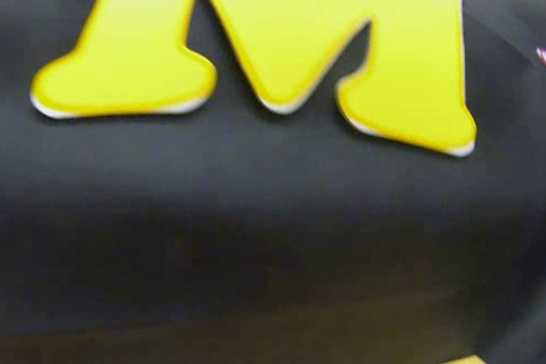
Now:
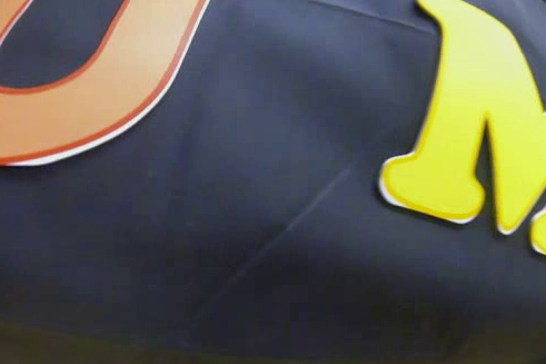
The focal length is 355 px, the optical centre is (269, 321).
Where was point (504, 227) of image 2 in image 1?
[274, 101]
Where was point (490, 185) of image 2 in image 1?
[225, 51]
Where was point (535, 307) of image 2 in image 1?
[398, 217]
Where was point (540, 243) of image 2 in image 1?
[367, 119]
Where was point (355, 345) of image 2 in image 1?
[91, 308]
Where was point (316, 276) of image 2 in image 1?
out of view
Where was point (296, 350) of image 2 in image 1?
[23, 324]
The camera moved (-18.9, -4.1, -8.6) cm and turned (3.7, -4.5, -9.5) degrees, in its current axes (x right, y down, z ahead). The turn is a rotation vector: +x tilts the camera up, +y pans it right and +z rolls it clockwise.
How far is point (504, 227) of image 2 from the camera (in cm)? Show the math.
Match in image 1: (274, 101)
Lens distortion: too large to triangulate
Depth ≈ 28.6 cm
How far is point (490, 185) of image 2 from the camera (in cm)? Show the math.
Match in image 1: (225, 51)
Lens distortion: too large to triangulate
Depth ≈ 26.2 cm
